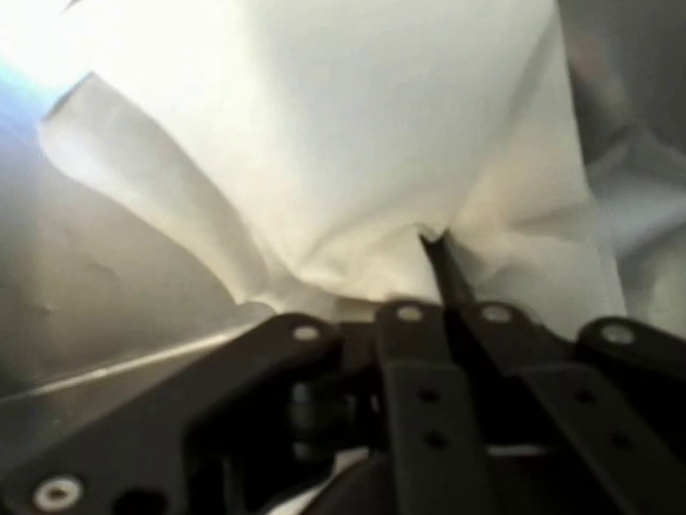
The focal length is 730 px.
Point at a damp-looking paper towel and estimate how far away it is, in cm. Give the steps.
Location: (320, 111)
Endpoints: (79, 86), (568, 86)
Apparent size = 568 - 79 = 489 px
Physical size: about 8.9 cm
Depth = focal length * physical size / apparent size = 730 * 8.9 / 489 = 13.3 cm
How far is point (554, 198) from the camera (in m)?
0.15
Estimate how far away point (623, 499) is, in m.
0.08
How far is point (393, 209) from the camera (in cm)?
14.7
